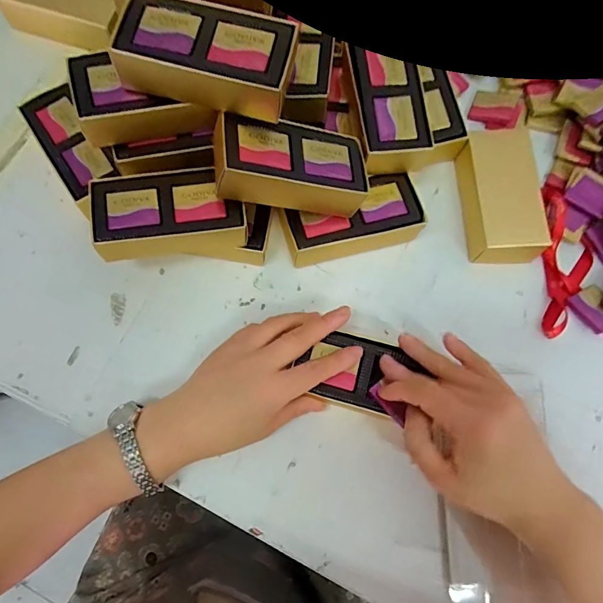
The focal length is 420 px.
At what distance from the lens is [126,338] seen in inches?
13.53

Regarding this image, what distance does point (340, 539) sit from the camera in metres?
0.31

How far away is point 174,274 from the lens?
0.37 m

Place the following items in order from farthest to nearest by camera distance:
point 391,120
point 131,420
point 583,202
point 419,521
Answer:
point 583,202
point 391,120
point 419,521
point 131,420

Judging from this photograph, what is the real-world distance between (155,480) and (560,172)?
0.45m

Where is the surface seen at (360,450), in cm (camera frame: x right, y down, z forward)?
(4.7, 12.2, 33.1)

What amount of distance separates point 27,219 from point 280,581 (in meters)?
0.45

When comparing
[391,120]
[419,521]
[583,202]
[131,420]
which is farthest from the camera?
[583,202]

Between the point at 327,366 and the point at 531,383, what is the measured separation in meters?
0.18

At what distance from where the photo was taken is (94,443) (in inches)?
11.20

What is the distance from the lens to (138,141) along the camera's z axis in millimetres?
334

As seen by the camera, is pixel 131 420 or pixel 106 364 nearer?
pixel 131 420

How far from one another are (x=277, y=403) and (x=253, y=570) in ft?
0.86

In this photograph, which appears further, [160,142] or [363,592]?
[160,142]

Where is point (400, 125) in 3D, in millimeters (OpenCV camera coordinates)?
(77, -138, 365)

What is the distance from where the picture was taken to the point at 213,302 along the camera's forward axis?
0.36 meters

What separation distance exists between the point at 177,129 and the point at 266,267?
12.8 cm

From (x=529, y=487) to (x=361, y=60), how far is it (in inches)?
13.79

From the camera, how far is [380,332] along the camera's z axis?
0.37 metres

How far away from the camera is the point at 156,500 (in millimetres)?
477

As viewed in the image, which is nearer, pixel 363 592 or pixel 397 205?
pixel 363 592

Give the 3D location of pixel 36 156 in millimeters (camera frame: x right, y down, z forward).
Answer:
(-249, -134, 393)

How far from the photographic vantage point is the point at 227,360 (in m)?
0.30
